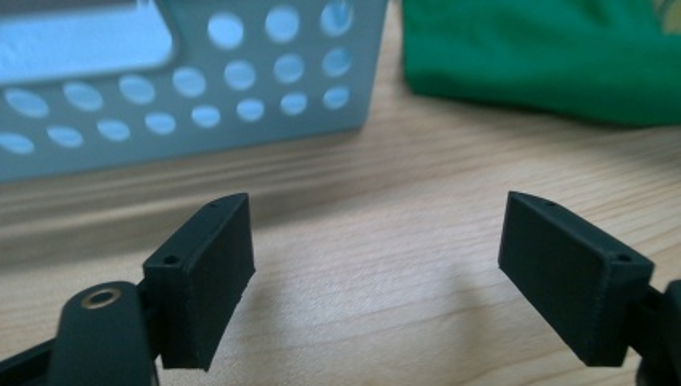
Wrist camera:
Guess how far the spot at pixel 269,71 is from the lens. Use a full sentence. The spot at pixel 269,71 appears at a camera distance of 10.7 cm.
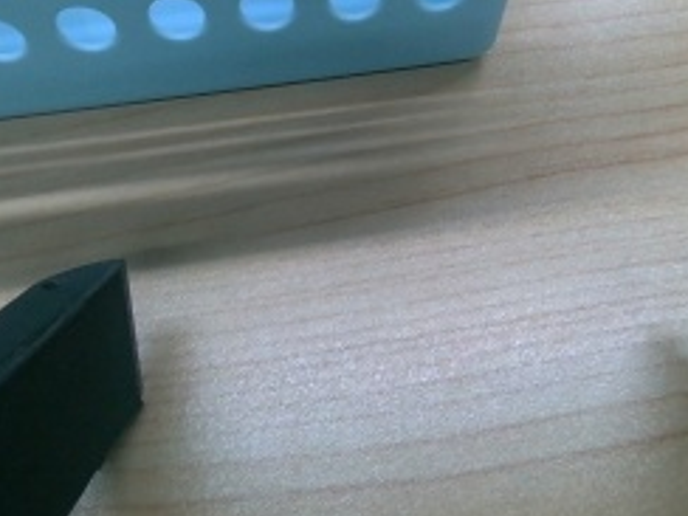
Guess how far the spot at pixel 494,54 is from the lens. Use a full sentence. The spot at pixel 494,54 appears at a camera distance of 12.6 cm.
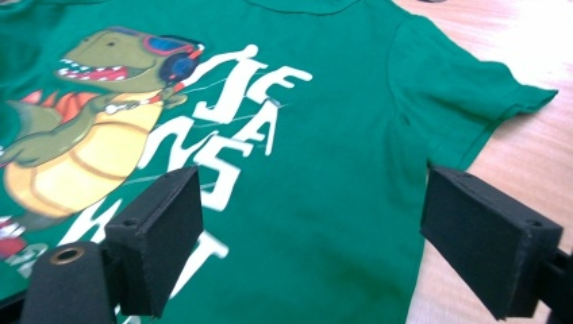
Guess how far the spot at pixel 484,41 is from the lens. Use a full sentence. The spot at pixel 484,41 appears at a camera distance of 24.8 cm.
